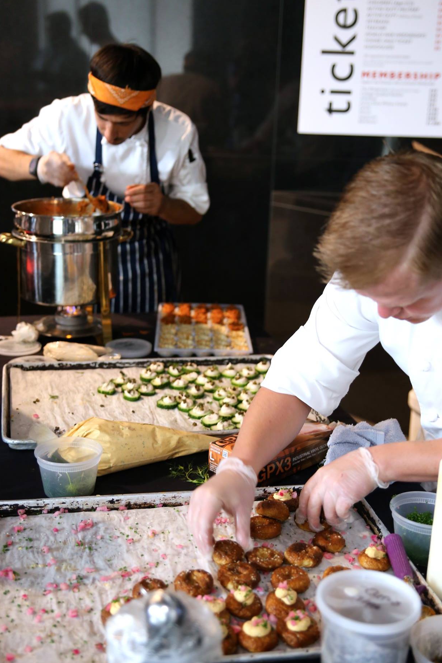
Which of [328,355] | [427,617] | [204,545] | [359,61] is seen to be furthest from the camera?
[359,61]

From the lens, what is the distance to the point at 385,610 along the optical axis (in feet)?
3.17

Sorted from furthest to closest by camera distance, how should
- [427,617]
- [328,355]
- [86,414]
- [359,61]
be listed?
[359,61] > [86,414] > [328,355] > [427,617]

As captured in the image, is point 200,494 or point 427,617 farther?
point 200,494

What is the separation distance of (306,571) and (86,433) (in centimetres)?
67

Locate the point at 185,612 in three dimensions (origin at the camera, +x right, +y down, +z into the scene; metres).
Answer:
(-0.04, 0.34, 0.85)

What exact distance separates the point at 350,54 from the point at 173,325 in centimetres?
238

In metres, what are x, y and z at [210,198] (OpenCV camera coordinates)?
(-0.07, -0.89, 4.68)

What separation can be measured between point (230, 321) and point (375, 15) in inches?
95.0

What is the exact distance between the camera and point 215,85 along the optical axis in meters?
4.46

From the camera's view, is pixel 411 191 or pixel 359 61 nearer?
pixel 411 191

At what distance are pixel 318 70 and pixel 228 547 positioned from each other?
143 inches

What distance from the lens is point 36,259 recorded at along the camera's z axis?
2514 millimetres

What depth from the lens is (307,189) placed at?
15.2 ft

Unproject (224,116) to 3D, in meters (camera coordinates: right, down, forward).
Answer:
(0.02, -1.38, 4.53)

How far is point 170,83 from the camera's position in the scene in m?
4.43

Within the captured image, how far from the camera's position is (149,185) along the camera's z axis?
2981mm

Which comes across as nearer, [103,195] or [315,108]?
[103,195]

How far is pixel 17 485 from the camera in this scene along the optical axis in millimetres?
1634

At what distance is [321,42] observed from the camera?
14.0 ft

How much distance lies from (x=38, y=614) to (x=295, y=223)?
12.5ft

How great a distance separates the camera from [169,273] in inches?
134

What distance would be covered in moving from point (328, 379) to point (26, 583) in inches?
32.4
